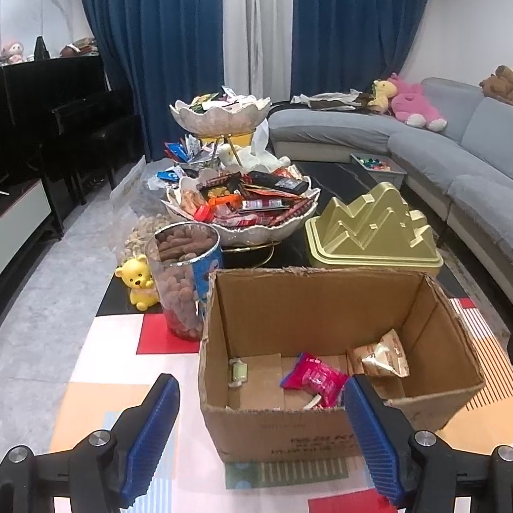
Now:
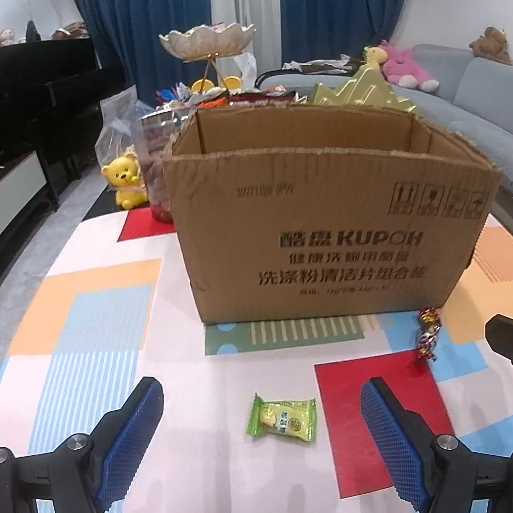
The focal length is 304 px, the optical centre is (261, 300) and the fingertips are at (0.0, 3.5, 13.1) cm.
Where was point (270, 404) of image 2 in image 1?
out of view
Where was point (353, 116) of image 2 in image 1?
[367, 281]
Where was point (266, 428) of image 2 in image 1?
out of view
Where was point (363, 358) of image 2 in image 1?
[346, 493]
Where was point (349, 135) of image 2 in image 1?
[361, 297]
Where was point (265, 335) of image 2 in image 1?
[272, 474]
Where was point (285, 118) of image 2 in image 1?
[301, 286]
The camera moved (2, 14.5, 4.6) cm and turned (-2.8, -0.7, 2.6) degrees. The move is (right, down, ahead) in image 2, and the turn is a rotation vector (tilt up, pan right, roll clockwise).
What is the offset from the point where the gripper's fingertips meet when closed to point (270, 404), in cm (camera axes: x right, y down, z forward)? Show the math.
Match in image 1: out of view, so can't triangulate
Depth by eye ≈ 19.8 cm
Right of the camera ≈ 0.6 cm
Down from the camera ≈ 7.1 cm
From the fingertips = (right, down, depth) − fingertips = (0.6, 7.1, 19.8) − (0.0, 3.5, 13.1) = (0.6, 3.6, 6.7) cm
Would the fingertips close on that exact spot? no
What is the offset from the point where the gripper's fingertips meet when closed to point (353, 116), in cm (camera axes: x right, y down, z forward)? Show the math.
Match in image 1: (367, 281)
Lens distortion: too large to triangulate
Depth by eye ≈ 25.6 cm
Right of the camera ≈ 9.2 cm
Down from the camera ≈ -18.5 cm
From the fingertips = (right, down, depth) − fingertips = (9.2, -18.5, 25.6) − (0.0, 3.5, 13.1) = (9.2, -22.0, 12.5) cm
Would the fingertips close on that exact spot? no
